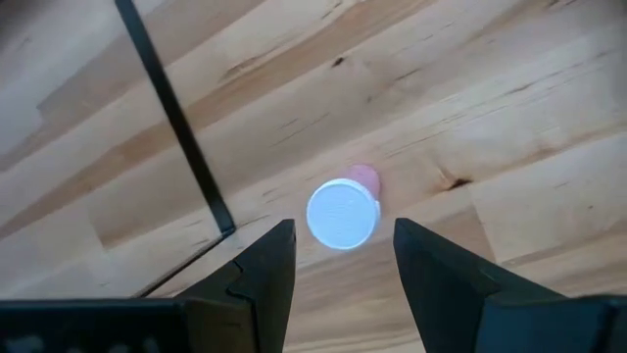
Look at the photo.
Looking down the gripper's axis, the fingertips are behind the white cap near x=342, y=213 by 1.2 centimeters.
